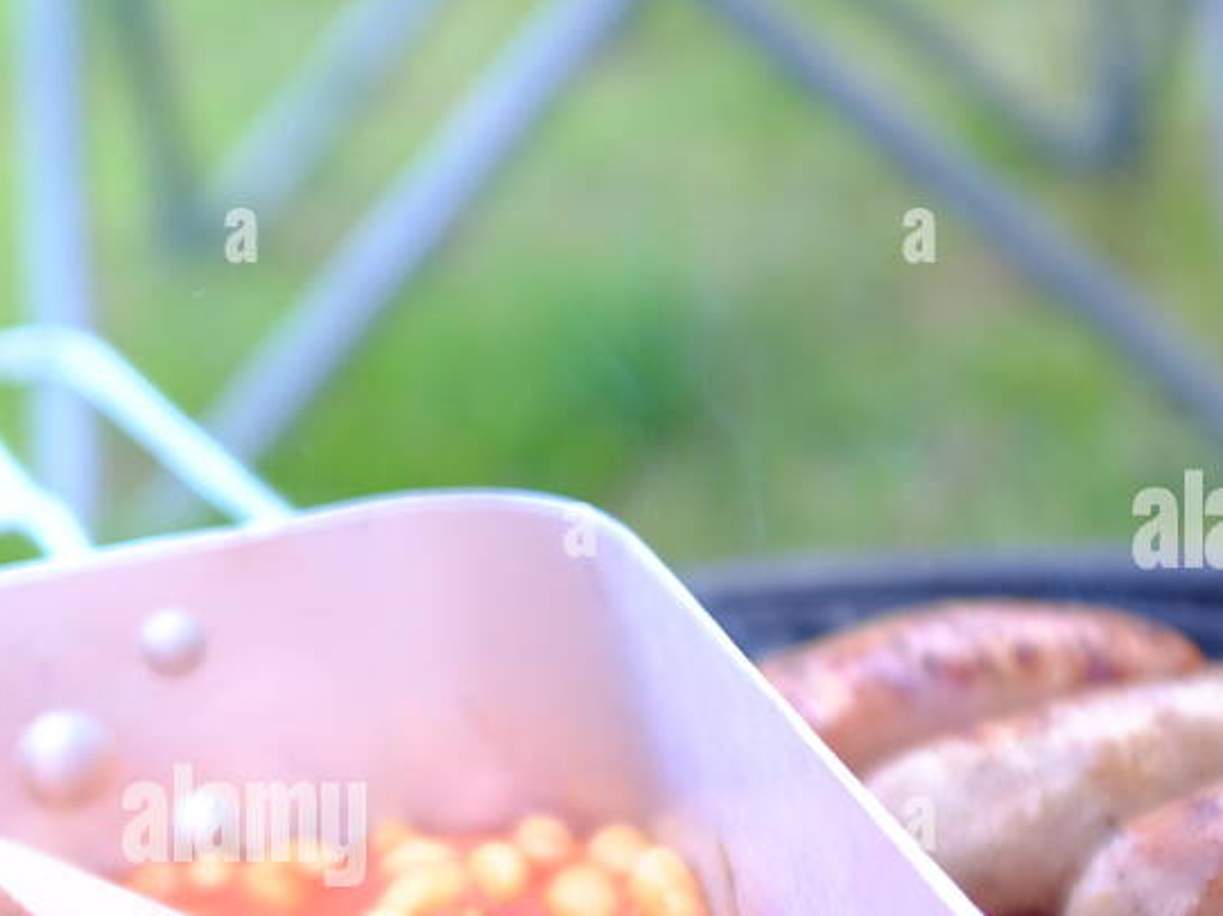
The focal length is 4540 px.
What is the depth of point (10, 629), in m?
0.670
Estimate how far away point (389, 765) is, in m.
0.689
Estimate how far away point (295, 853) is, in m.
0.686
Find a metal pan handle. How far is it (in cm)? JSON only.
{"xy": [7, 473], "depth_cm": 68.5}
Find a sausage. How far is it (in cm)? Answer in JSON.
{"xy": [964, 668], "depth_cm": 70.6}
